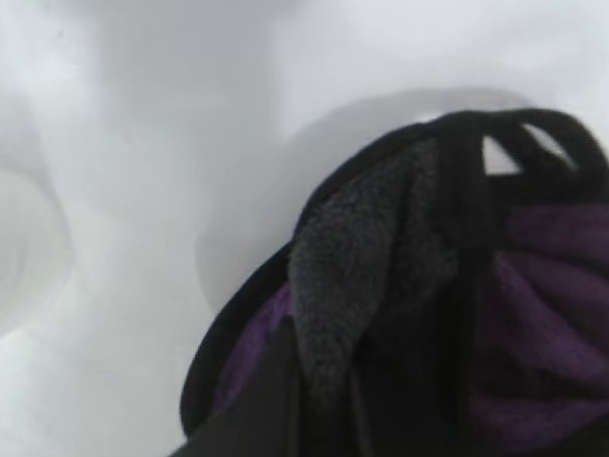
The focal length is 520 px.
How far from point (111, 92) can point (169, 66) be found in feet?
0.066

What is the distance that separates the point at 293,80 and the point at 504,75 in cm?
5.5

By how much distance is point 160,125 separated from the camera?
0.153 meters

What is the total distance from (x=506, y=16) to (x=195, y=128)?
88mm

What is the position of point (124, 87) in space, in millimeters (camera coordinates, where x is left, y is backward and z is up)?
(53, -156, 42)

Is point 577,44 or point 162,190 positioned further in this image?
point 162,190

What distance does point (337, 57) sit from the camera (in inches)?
5.61

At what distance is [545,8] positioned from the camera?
0.130 meters

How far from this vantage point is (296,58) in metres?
0.145

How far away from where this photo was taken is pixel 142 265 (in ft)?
0.522

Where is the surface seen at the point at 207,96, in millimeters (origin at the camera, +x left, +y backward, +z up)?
(28, -150, 38)

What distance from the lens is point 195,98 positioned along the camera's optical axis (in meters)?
0.151

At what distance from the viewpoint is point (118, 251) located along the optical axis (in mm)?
160

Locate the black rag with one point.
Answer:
[388, 283]

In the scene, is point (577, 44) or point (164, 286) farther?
point (164, 286)

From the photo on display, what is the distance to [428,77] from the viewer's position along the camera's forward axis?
13.8cm
